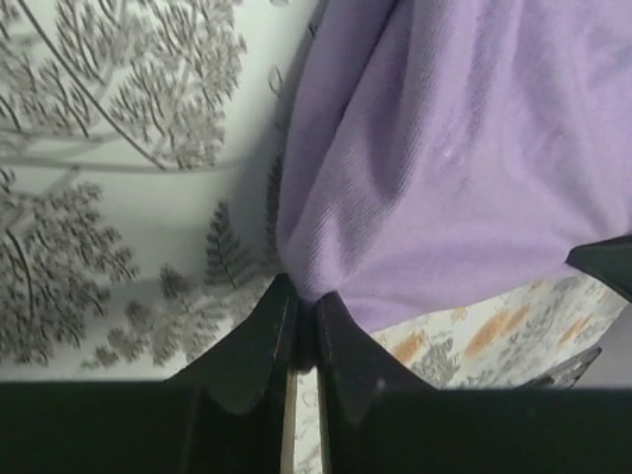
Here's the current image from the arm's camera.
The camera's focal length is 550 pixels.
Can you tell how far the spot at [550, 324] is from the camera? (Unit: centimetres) The spot at [550, 324] sits about 47.8 centimetres away.
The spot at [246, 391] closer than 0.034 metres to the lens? No
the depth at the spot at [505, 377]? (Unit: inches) Roughly 19.0 inches.
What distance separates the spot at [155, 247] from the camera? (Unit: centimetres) About 12.7 centimetres from the camera.
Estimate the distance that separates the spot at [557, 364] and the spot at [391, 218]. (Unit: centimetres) Best guess: 58.6 centimetres.
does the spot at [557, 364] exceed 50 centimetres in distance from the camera Yes
